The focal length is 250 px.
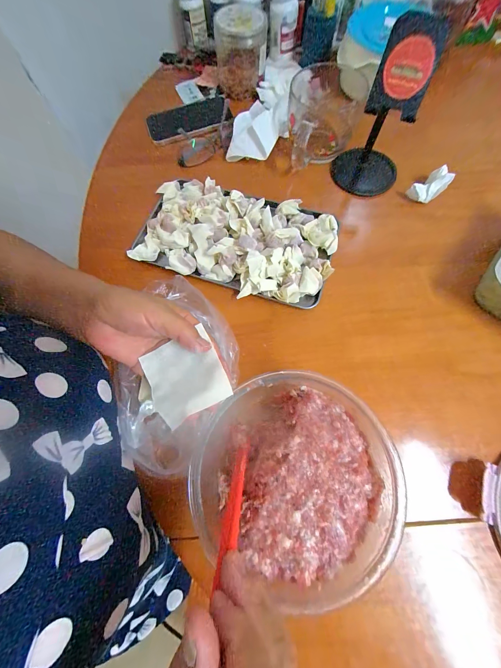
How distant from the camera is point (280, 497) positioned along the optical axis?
0.674 ft

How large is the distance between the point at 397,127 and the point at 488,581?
31.56 inches

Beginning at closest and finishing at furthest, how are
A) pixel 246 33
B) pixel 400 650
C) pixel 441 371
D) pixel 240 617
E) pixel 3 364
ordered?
pixel 240 617, pixel 3 364, pixel 400 650, pixel 441 371, pixel 246 33

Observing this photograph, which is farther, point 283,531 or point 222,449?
point 222,449

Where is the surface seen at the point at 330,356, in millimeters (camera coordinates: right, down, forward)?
(94, 26, 301)

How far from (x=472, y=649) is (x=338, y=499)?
179 millimetres

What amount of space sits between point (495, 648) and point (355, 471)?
196 mm

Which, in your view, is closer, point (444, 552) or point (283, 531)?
point (283, 531)

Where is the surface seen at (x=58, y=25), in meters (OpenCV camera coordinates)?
(-0.254, -0.407, 0.323)

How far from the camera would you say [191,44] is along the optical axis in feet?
1.79

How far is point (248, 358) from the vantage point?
0.996 feet

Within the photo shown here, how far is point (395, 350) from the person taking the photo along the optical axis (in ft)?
0.99

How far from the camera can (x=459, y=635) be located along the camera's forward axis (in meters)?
0.22

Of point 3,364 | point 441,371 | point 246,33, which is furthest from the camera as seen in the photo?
point 246,33

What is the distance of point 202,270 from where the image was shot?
1.075ft

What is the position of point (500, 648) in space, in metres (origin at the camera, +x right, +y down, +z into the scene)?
(0.213, 0.269, 0.221)

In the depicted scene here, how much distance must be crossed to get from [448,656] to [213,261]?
1.442 feet

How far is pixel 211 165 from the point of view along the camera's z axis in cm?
43.9

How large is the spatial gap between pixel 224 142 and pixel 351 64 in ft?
0.90

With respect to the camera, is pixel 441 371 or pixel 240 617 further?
pixel 441 371

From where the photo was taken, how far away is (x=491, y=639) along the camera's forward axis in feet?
0.73

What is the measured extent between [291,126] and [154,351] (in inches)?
15.84

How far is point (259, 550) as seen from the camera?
0.645 ft
